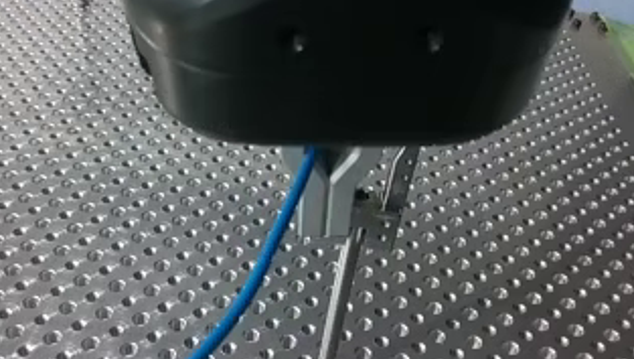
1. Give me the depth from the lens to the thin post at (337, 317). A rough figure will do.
I'd say 27 cm.
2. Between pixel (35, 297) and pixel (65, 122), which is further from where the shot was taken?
Pixel (65, 122), by depth.
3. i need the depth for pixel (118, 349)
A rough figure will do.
Maybe 31 cm.
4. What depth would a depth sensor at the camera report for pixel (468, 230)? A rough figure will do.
Roughly 42 cm from the viewpoint.
